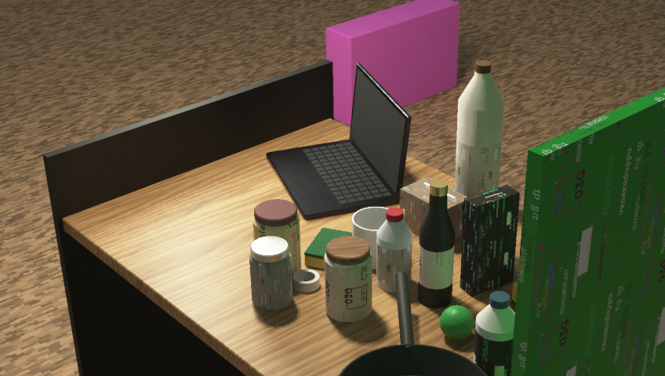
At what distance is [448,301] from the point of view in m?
1.853

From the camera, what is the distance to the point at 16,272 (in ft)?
10.537

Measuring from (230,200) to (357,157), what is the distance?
1.021ft

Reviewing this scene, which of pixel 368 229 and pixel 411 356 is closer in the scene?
pixel 411 356

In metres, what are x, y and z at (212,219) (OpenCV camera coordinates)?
(-0.239, 0.064, 2.129)

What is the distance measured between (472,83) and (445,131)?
6.605 feet

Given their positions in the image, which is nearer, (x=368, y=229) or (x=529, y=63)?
(x=368, y=229)

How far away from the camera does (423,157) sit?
151.22 inches

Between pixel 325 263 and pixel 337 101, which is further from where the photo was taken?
pixel 337 101

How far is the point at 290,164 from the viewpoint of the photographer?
230.7 centimetres

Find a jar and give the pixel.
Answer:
(270, 273)

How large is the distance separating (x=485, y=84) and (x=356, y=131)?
1.422ft

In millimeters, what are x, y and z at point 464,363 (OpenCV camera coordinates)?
(205, 272, 1649)

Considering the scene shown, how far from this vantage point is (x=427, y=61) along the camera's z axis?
4219mm

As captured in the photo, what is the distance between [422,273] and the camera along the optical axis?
5.998 ft

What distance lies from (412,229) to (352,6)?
3384 mm

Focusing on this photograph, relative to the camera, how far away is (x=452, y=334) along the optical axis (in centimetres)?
174.1

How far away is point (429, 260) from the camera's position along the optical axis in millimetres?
1804
